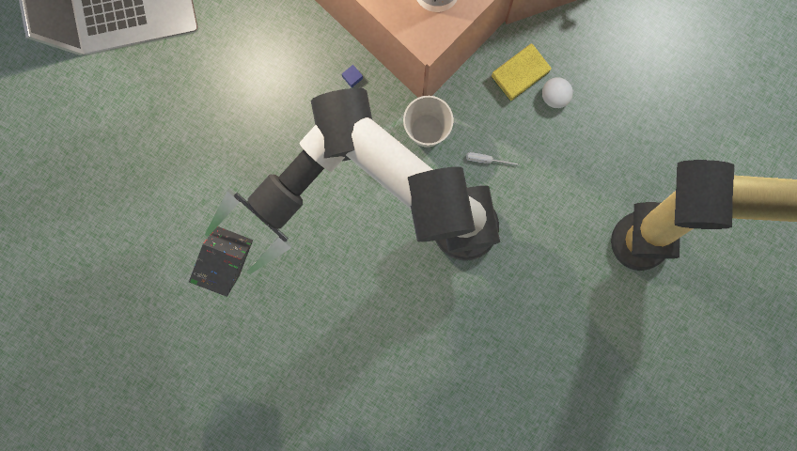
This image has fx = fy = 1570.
sensor-to-cup at (x=428, y=120) distance (cm): 290
sensor-to-box at (x=221, y=261) distance (cm): 249
sensor-to-sponge at (x=521, y=71) distance (cm): 288
